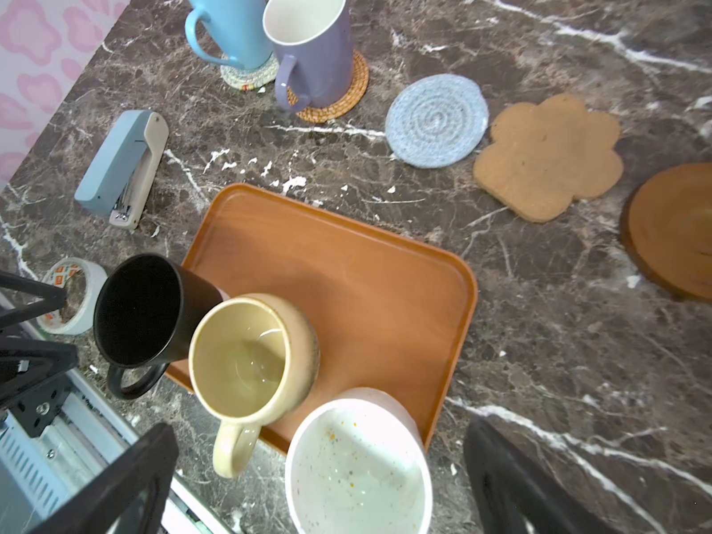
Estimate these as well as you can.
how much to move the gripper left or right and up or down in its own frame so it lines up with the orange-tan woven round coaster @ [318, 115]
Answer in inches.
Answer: right 0.2 inches / up 3.0 inches
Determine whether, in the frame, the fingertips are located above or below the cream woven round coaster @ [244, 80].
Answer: below
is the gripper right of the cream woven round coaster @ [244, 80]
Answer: yes
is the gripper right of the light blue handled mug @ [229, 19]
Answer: yes
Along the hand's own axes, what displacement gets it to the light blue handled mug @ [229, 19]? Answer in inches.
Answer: left 3.8 inches / up 6.7 inches / forward 14.3 inches
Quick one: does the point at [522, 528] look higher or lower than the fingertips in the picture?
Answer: lower
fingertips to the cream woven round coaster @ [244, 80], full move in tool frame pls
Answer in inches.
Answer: left 3.7 inches / up 4.6 inches / forward 16.4 inches
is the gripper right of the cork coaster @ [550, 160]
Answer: no
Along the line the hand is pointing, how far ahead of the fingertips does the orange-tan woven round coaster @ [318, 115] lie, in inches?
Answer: ~13.6 inches
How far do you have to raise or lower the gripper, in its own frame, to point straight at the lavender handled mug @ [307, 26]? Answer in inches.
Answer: up 6.3 inches
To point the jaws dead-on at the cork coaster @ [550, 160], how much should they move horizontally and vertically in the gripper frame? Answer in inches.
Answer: right 8.8 inches / up 1.7 inches
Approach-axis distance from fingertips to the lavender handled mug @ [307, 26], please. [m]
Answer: ~0.342 metres
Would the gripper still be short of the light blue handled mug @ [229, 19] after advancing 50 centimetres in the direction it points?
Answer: no
